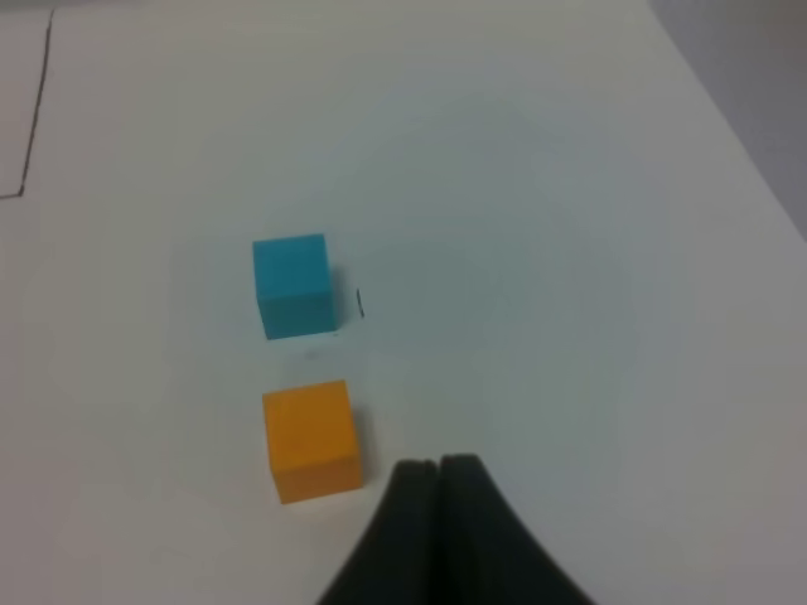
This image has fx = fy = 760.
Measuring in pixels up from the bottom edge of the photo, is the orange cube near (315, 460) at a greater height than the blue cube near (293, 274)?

no

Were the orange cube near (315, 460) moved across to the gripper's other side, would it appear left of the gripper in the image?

no

